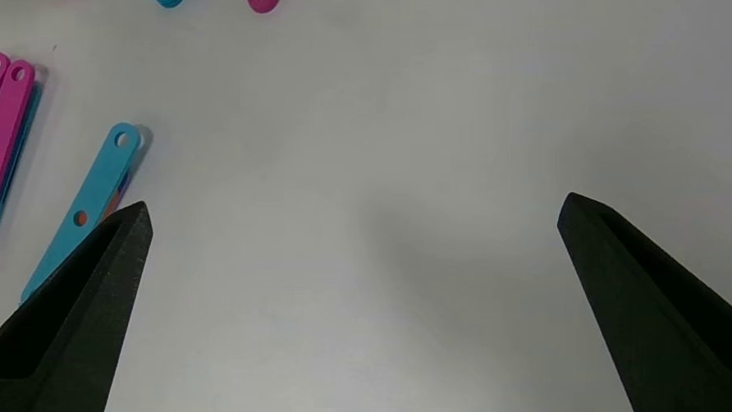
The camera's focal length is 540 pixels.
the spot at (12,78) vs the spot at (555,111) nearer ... The spot at (555,111).
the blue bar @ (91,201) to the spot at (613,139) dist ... 0.269 meters.
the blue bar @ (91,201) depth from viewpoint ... 0.284 meters.
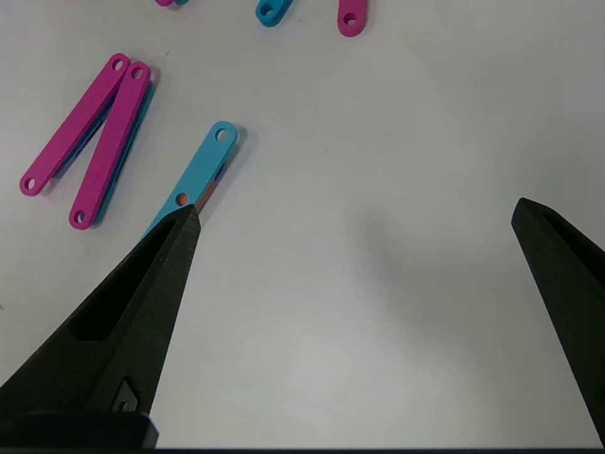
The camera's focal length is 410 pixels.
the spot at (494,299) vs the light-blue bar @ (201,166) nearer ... The spot at (494,299).
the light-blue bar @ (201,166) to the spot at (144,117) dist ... 0.076 meters.
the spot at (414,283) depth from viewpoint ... 0.230 meters.
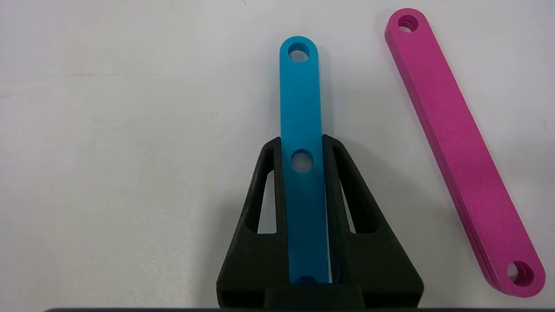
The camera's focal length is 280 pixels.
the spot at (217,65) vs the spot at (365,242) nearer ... The spot at (365,242).
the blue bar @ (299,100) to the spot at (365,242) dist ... 0.067 meters.
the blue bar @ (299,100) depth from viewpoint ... 0.122 meters.
